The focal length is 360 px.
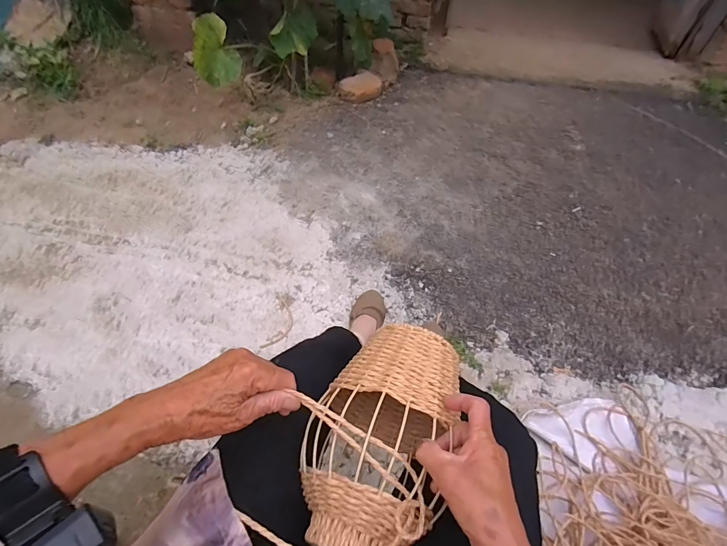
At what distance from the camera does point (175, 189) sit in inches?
50.62

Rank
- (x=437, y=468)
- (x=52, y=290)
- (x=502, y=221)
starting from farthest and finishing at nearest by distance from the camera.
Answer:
(x=502, y=221) → (x=52, y=290) → (x=437, y=468)

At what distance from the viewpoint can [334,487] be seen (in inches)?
13.60

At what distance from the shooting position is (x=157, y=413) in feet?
0.953

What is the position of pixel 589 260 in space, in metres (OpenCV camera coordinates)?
(0.732, -0.040, 1.182)

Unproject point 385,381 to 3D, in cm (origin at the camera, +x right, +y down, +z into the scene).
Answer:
(2.4, 11.7, 39.5)

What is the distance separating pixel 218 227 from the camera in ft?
3.872

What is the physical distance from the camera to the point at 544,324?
3.339 ft

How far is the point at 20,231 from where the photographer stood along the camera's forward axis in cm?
112.1

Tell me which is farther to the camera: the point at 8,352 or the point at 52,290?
the point at 52,290

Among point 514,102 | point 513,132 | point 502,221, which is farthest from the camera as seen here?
point 514,102

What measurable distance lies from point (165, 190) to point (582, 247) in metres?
1.443

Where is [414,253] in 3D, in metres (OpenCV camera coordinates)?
(0.160, -0.061, 1.153)

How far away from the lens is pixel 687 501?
733 mm

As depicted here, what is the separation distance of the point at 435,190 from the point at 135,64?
5.761 ft

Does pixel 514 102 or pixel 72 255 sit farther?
pixel 514 102

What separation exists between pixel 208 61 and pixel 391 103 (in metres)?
0.779

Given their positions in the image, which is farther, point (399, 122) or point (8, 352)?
point (399, 122)

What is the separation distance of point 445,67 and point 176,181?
5.053 feet

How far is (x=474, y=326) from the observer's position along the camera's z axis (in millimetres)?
1000

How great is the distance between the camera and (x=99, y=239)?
1.135m

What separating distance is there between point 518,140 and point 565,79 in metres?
0.731

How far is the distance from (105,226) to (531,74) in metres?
2.132
